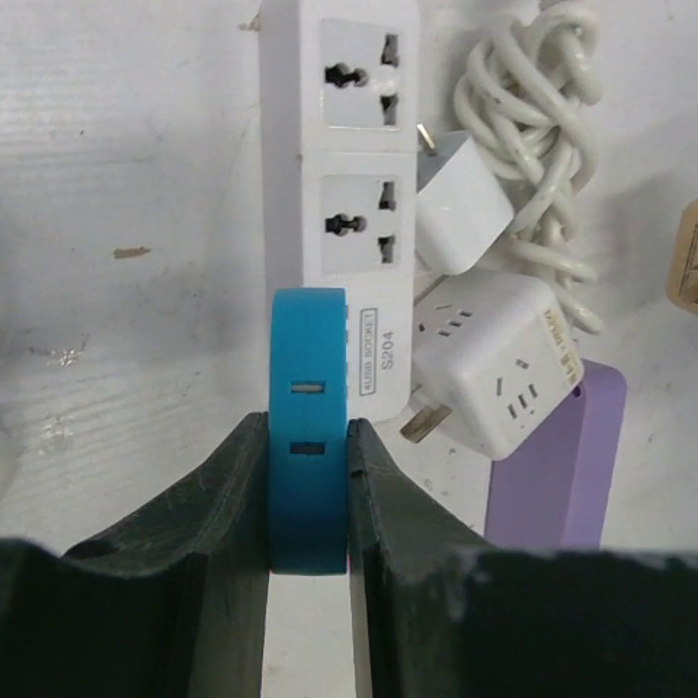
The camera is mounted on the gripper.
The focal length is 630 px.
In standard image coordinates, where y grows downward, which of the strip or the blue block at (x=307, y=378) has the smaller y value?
the strip
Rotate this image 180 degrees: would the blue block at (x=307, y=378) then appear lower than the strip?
no
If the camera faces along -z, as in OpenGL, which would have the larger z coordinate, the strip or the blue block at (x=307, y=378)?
the blue block
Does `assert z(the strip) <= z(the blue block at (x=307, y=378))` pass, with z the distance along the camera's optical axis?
no
